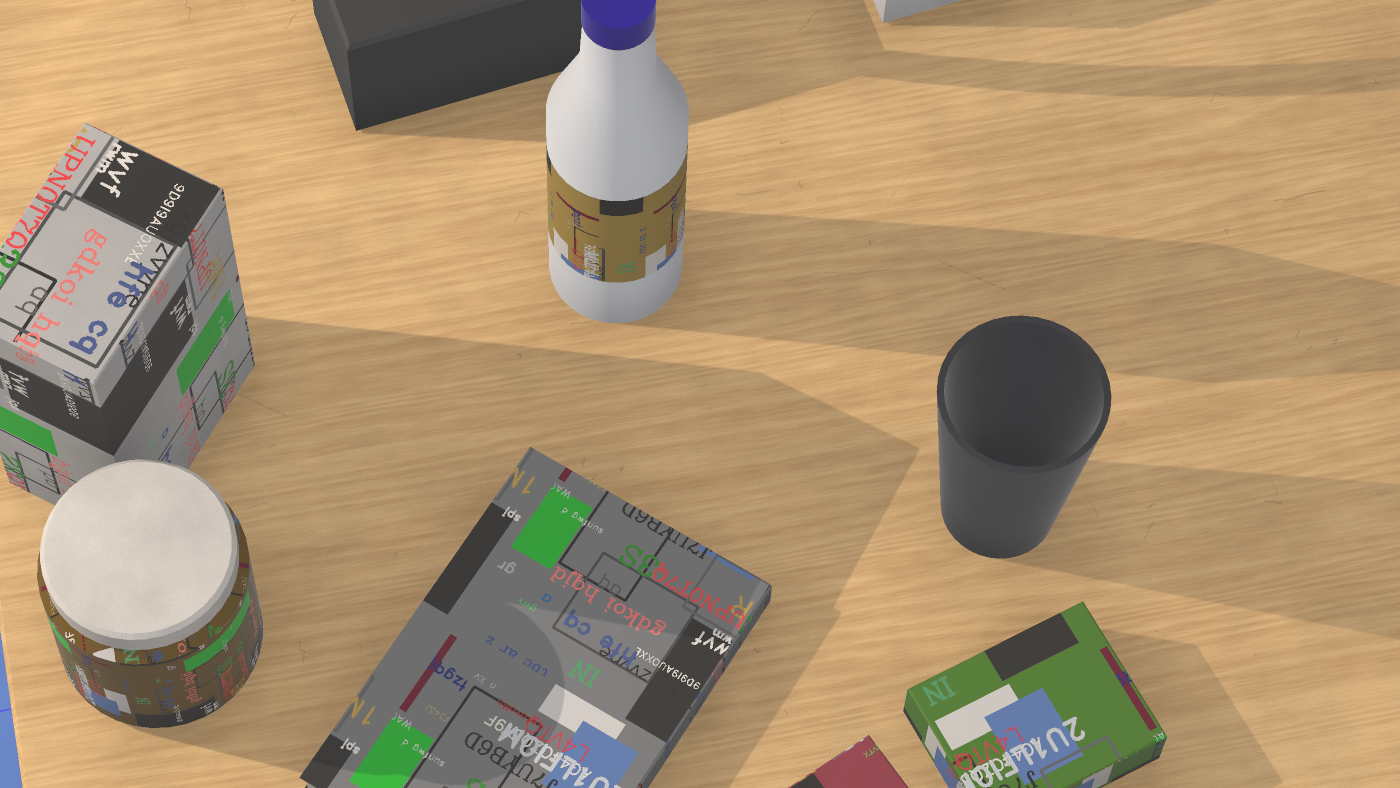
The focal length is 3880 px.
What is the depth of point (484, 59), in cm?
175.3
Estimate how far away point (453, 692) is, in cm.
163.7
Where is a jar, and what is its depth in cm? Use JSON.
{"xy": [150, 593], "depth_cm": 156.5}
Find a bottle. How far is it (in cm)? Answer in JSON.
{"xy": [616, 168], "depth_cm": 160.7}
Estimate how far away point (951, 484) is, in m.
1.639
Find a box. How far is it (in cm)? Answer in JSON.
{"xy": [1037, 712], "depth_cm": 163.0}
